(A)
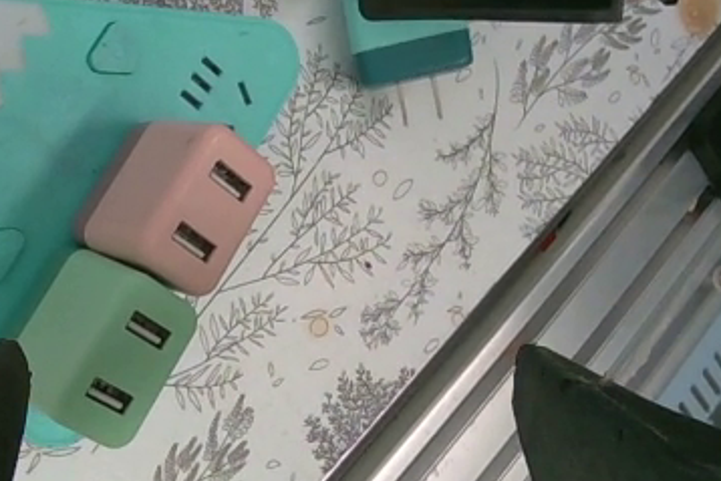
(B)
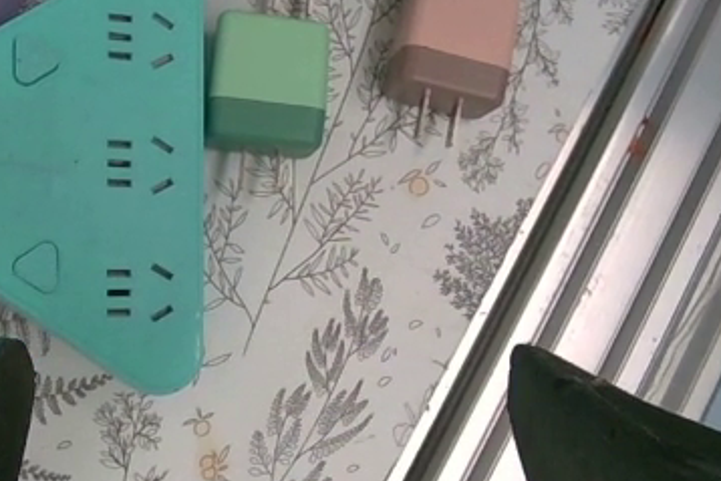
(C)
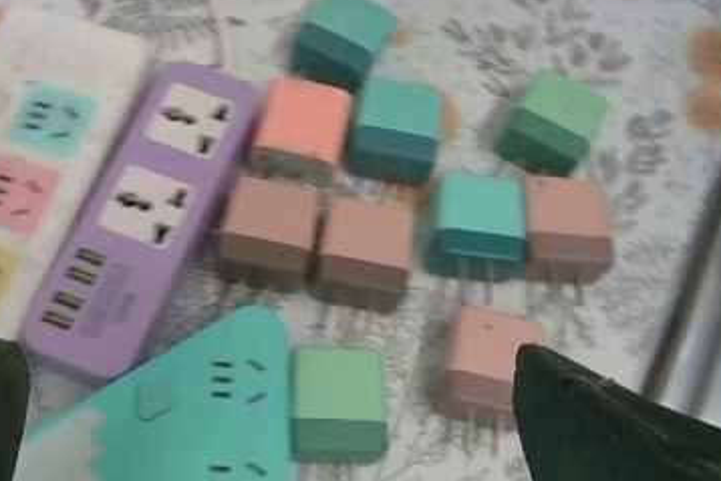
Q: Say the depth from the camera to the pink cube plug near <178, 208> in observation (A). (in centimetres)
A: About 19.3cm.
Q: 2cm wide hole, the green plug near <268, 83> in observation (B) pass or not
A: Nope.
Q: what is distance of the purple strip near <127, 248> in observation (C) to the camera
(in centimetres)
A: About 34.5cm.
